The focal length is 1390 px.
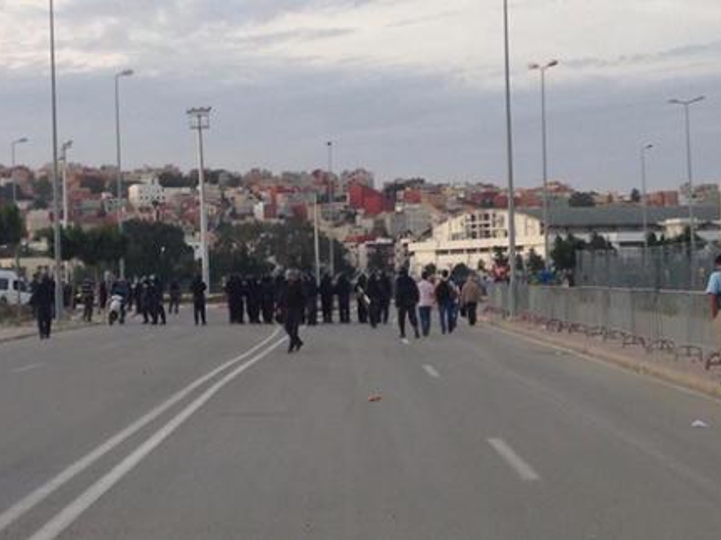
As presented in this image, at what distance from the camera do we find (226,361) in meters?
25.9

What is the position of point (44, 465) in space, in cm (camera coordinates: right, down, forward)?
(-277, 172, 1214)

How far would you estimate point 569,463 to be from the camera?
40.0 feet

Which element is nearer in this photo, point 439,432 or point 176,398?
point 439,432

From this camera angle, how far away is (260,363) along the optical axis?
993 inches

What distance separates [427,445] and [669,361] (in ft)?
37.3

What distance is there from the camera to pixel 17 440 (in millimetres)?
13996

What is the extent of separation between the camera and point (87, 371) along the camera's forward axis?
2389cm

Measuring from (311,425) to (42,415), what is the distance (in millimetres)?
3529

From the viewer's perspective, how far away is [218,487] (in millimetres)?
10810

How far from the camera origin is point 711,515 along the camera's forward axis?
31.6ft

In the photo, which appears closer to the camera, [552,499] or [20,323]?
[552,499]

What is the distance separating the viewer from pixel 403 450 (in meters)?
13.1

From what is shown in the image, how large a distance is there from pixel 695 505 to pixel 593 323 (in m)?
24.6

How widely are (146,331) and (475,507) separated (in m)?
32.8

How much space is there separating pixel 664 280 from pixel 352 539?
2152 cm

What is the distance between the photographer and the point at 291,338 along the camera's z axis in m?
28.8

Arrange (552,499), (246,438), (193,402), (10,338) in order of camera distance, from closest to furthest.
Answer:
1. (552,499)
2. (246,438)
3. (193,402)
4. (10,338)

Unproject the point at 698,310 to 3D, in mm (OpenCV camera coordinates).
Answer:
(5984, 712, 24963)

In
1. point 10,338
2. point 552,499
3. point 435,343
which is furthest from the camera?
point 10,338

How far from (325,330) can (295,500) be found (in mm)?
30412

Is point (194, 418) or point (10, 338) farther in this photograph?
point (10, 338)

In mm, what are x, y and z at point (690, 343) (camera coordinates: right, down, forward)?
(5939, 1328, 25399)
